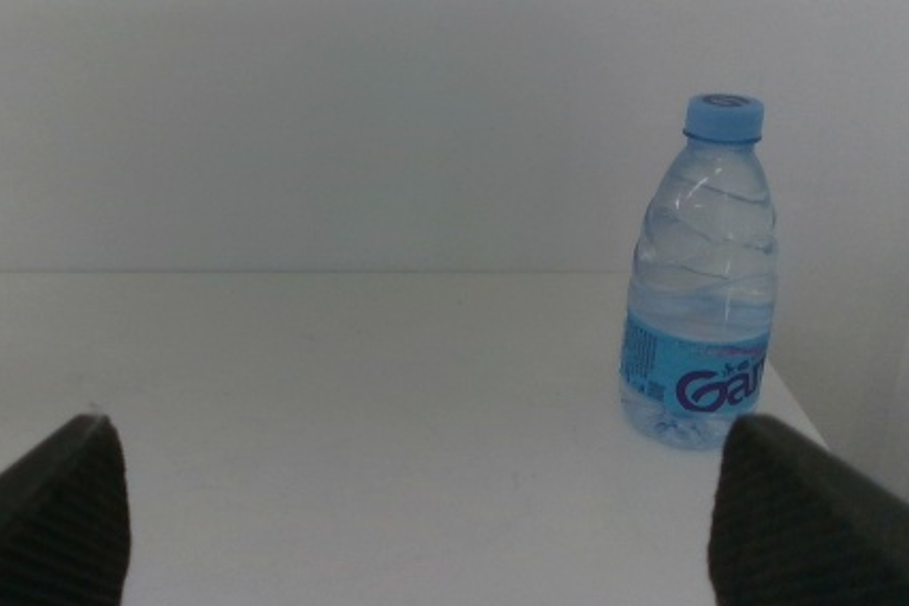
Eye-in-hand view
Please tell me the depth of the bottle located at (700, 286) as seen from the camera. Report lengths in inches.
17.2 in.
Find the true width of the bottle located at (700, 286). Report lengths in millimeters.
64 mm.
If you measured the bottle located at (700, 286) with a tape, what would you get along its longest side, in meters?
0.167 m.
